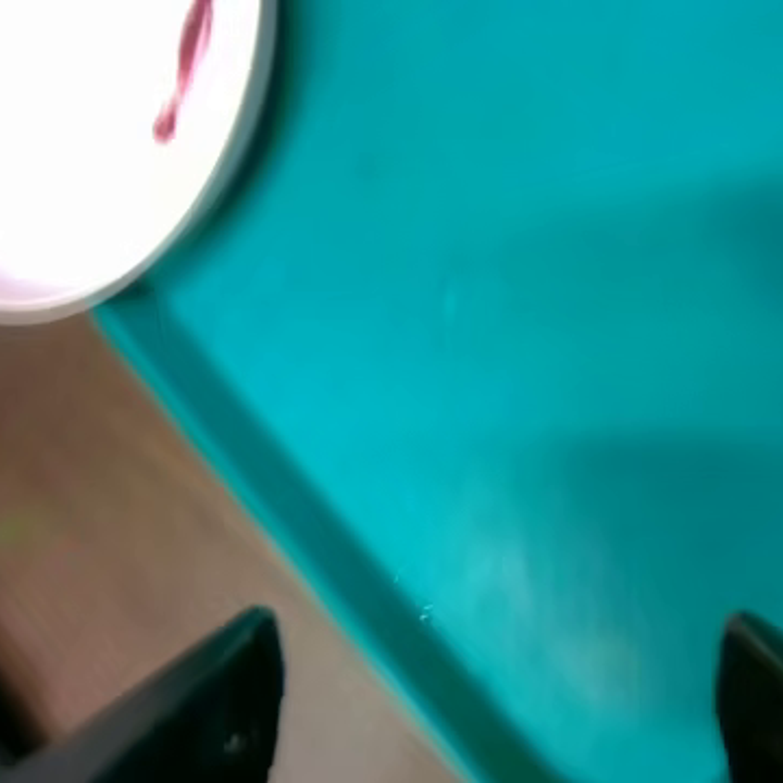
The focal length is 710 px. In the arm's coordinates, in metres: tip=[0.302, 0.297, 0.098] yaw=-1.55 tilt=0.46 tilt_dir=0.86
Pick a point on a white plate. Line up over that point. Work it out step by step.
White plate: pixel (16, 192)
Where the gripper would land: (631, 472)
Error right in the image ≈ -0.225 m
Error up in the image ≈ 0.085 m
Image right, in the arm's axes = (cos(yaw), sin(yaw)) = (cos(-1.55), sin(-1.55)) = (0.021, -1.000)
Image up, in the arm's axes = (-sin(yaw), cos(yaw)) = (1.000, 0.021)
Move = error right · image right + error up · image up = -0.225 · (0.021, -1.000) + 0.085 · (1.000, 0.021) = (0.080, 0.227) m
Goal = tip + move = (0.302, 0.297) + (0.080, 0.227) = (0.382, 0.524) m
Length of the move = √(0.080² + 0.227²) = 0.241 m
Lined up to begin with (within 0.02 m)? 0.241 ≥ 0.02, so no
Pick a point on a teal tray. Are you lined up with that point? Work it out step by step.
Teal tray: pixel (664, 327)
Where the gripper would land: (631, 472)
Error right in the image ≈ 0.008 m
Error up in the image ≈ 0.039 m
Image right, in the arm's axes = (cos(yaw), sin(yaw)) = (cos(-1.55), sin(-1.55)) = (0.021, -1.000)
Image up, in the arm's axes = (-sin(yaw), cos(yaw)) = (1.000, 0.021)
Move = error right · image right + error up · image up = 0.008 · (0.021, -1.000) + 0.039 · (1.000, 0.021) = (0.039, -0.007) m
Goal = tip + move = (0.302, 0.297) + (0.039, -0.007) = (0.341, 0.290) m
Length of the move = √(0.039² + (-0.007)²) = 0.040 m
Lined up (within 0.02 m)? 0.040 ≥ 0.02, so no
